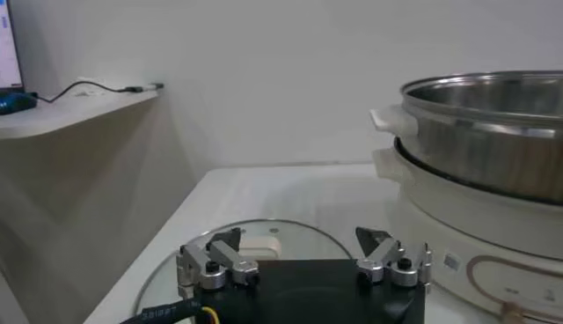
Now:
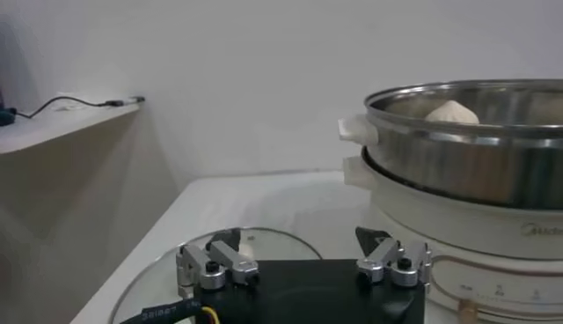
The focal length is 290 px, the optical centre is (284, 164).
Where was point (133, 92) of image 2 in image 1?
[151, 78]
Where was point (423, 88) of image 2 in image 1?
[463, 78]
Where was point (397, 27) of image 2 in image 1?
[428, 14]
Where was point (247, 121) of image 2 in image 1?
[267, 111]
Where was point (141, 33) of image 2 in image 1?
[161, 17]
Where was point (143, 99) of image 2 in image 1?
[163, 86]
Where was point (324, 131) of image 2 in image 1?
[345, 122]
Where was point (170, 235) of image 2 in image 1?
[189, 224]
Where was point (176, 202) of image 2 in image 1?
[194, 191]
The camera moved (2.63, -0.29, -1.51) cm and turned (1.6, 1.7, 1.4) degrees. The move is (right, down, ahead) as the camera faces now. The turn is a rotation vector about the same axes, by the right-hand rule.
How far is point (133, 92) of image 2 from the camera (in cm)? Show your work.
In image 1: (151, 78)
Lens distortion: small
With the camera's turn undone = (151, 78) rotated by (-1.6, -1.7, -1.4) degrees = (140, 89)
Shift in x = 140 - 133 = 7 px, too small to triangulate
Depth ~ 70.9 cm
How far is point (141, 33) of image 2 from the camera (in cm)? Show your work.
In image 1: (161, 17)
Lens distortion: small
With the camera's turn undone = (161, 17) rotated by (-1.6, -1.7, -1.4) degrees = (149, 28)
Shift in x = 149 - 141 = 8 px, too small to triangulate
Depth ~ 65.8 cm
